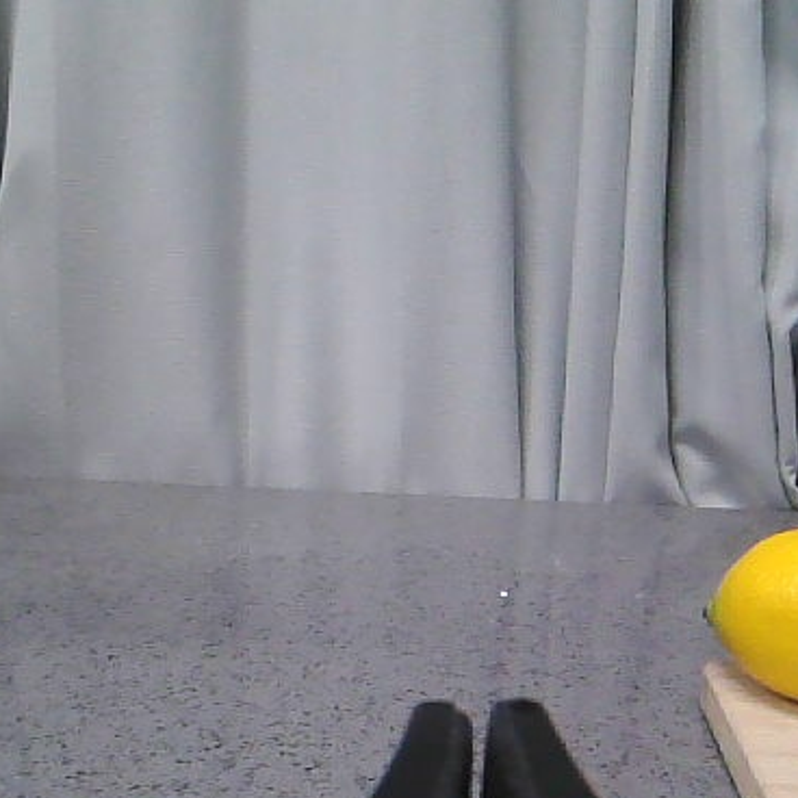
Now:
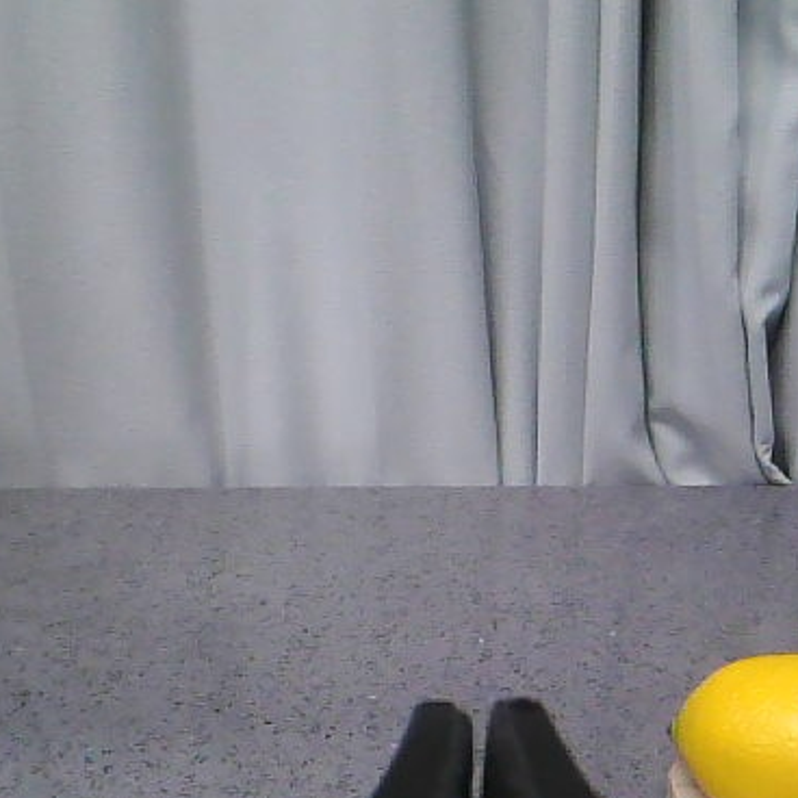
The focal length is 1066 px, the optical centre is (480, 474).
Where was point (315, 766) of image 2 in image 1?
[330, 666]
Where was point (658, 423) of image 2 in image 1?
[681, 445]
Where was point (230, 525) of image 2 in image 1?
[249, 510]
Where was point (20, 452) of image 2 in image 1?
[45, 438]
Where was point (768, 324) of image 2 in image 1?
[793, 337]
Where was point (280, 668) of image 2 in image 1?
[296, 601]
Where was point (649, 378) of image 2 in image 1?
[674, 397]
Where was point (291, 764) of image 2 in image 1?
[305, 663]
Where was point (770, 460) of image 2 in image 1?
[795, 484]
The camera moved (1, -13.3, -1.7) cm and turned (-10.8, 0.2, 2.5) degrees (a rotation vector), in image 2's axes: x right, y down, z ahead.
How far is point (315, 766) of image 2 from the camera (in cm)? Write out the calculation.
Same point in image 1: (330, 666)
Lens distortion: small
With the camera's turn undone = (330, 666) rotated by (10.8, -0.2, -2.5) degrees = (333, 469)
Parallax in y = 469 − 766 = -297 px
Pixels from centre = 469 − 474 = -5 px
Depth = (focal length × move down − pixels from centre × move ahead) ÷ parallax = (1066 × (-13.3) − (-5) × (-1.7)) ÷ (-297) = (-14177.8 − 8.5) ÷ (-297) = -14186.3 ÷ (-297) = 47.8 cm
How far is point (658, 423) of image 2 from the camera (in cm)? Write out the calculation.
Same point in image 1: (681, 445)
Lens distortion: small
With the camera's turn undone = (681, 445) rotated by (10.8, -0.2, -2.5) degrees = (676, 232)
Parallax in y = 232 − 423 = -191 px
Pixels from centre = 232 − 474 = -242 px
Depth = (focal length × move down − pixels from centre × move ahead) ÷ parallax = (1066 × (-13.3) − (-242) × (-1.7)) ÷ (-191) = (-14177.8 − 411.4) ÷ (-191) = -14589.2 ÷ (-191) = 76.4 cm
